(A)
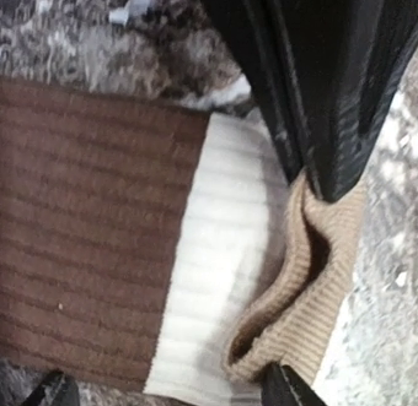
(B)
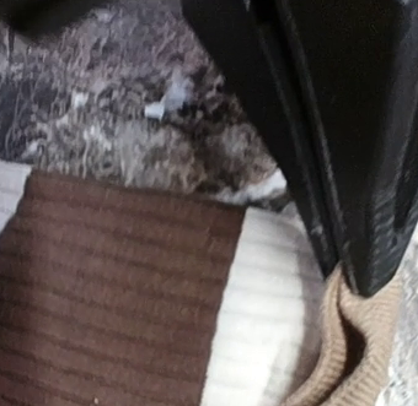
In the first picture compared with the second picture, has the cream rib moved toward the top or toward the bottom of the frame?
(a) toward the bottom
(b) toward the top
b
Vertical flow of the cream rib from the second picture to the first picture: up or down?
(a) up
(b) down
a
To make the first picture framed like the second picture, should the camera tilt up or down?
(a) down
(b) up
b
